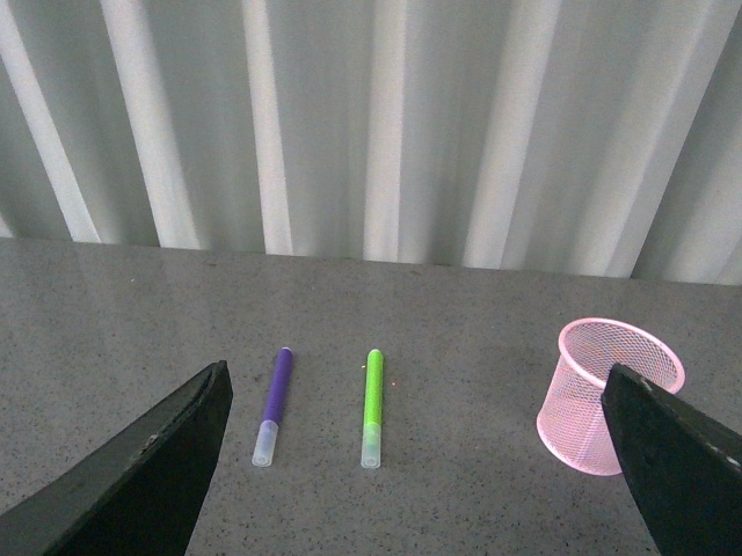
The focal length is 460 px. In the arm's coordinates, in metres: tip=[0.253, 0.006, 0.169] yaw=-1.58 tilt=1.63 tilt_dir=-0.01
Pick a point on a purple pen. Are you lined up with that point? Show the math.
Purple pen: pixel (271, 404)
Spot straight below the gripper: below the picture
Error right in the picture ~ -0.093 m
Error up in the picture ~ 0.246 m
Picture right, in the arm's axes = (cos(yaw), sin(yaw)) = (cos(-1.58), sin(-1.58)) = (-0.009, -1.000)
Picture up, in the arm's axes = (-sin(yaw), cos(yaw)) = (1.000, -0.009)
Move = error right * picture right + error up * picture up = -0.093 * (-0.009, -1.000) + 0.246 * (1.000, -0.009) = (0.247, 0.091) m
Target = tip + move = (0.253, 0.006) + (0.247, 0.091) = (0.500, 0.097) m
Length of the move = sqrt(0.247**2 + 0.091**2) = 0.263 m
Lined up (within 0.02 m)? 0.263 >= 0.02, so no
